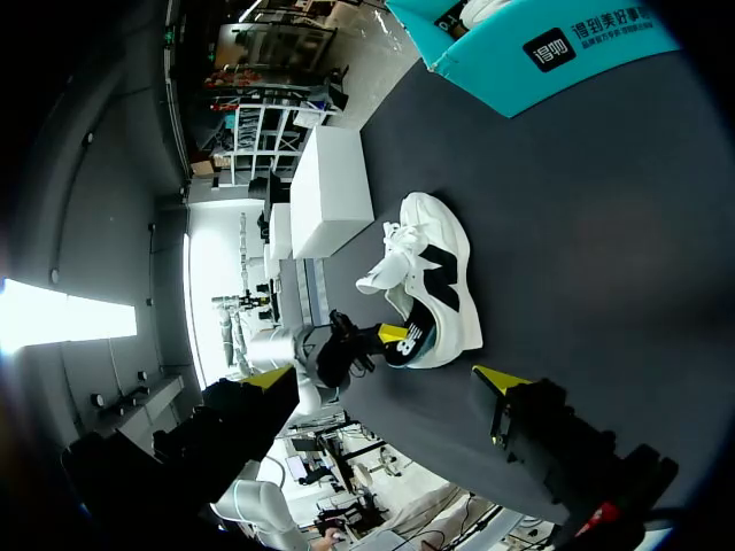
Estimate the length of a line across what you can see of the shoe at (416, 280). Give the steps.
Actual span ≈ 16.4 cm
Edge pixels: (359, 289), (466, 274)
Apparent span = √((466 − 359)² + (289 − 274)²) = 108 px
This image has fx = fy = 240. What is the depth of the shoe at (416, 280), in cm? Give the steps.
Distance = focal length × actual span / apparent span = 240 × 16.4 / 108 = 36.4 cm
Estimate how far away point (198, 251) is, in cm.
375.7
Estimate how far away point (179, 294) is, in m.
3.380
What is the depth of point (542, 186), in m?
0.242
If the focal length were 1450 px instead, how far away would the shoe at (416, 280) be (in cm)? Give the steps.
Distance = focal length × actual span / apparent span = 1450 × 16.4 / 108 = 220.2 cm
